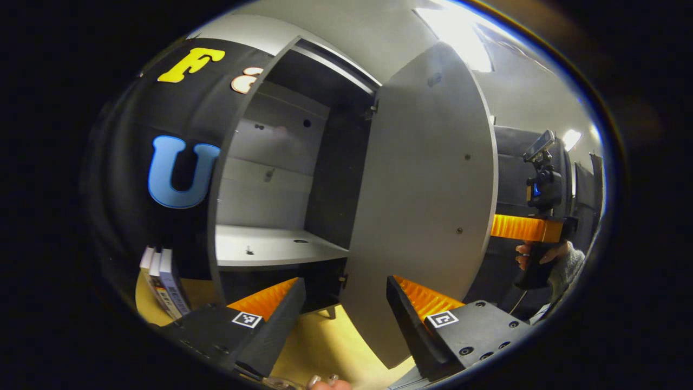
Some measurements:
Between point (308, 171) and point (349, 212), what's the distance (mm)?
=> Roughly 273 millimetres.
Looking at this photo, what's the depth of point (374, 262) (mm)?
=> Around 393 millimetres.
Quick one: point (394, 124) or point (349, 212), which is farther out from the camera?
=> Probably point (349, 212).
